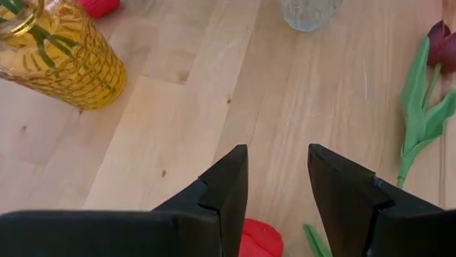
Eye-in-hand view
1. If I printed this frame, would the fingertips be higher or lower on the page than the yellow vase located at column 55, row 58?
The fingertips are lower in the frame.
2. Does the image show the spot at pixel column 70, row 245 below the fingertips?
Yes.
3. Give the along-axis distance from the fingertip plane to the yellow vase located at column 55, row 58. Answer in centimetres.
Around 7.8 cm forward.
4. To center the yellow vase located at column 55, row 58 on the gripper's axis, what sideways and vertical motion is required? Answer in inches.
It's 5.6 in left and 1.3 in up.
